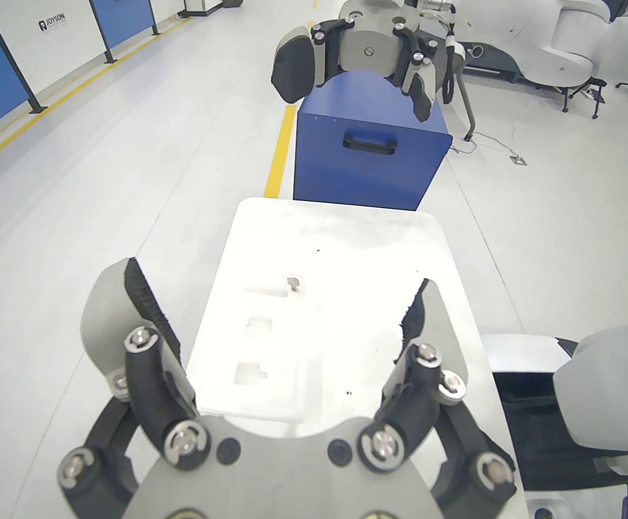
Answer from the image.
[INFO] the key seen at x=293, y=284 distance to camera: 57.1 cm.
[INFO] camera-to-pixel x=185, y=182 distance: 171.3 cm.
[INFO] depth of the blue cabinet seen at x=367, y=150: 72.2 cm.
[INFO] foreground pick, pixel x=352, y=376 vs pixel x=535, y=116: Pixel x=352, y=376.
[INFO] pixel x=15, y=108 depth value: 203.1 cm.
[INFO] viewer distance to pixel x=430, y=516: 5.0 cm.
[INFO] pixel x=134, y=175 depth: 171.2 cm.
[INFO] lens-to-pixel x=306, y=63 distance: 23.9 cm.
